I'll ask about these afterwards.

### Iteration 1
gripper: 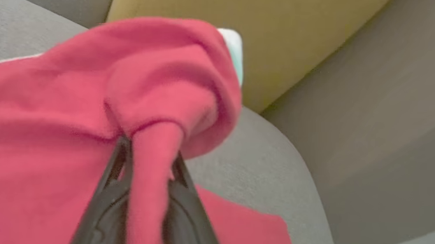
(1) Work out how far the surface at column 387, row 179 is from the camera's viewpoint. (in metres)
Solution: around 0.442 m
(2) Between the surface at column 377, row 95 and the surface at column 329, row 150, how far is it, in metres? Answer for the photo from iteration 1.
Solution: around 0.092 m

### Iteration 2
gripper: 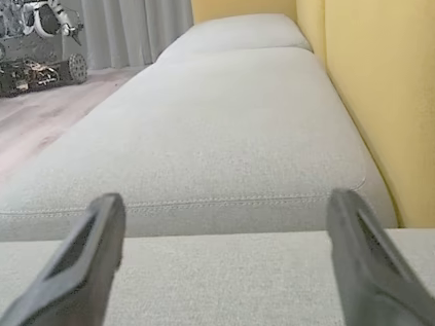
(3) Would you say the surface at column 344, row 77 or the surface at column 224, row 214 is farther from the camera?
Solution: the surface at column 344, row 77
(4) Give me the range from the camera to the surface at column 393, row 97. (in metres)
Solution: around 0.677 m
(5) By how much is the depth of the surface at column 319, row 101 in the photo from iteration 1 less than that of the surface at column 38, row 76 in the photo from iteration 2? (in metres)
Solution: 2.863 m
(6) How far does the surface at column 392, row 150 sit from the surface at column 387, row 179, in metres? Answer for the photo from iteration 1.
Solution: around 0.051 m
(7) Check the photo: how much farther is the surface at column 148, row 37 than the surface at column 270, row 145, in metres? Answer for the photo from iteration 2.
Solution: around 3.155 m
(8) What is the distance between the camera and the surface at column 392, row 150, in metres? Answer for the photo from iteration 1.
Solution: around 0.409 m
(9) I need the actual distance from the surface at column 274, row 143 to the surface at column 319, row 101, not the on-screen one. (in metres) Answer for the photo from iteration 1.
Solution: around 0.123 m
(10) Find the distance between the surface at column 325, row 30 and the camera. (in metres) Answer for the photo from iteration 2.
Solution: around 1.523 m
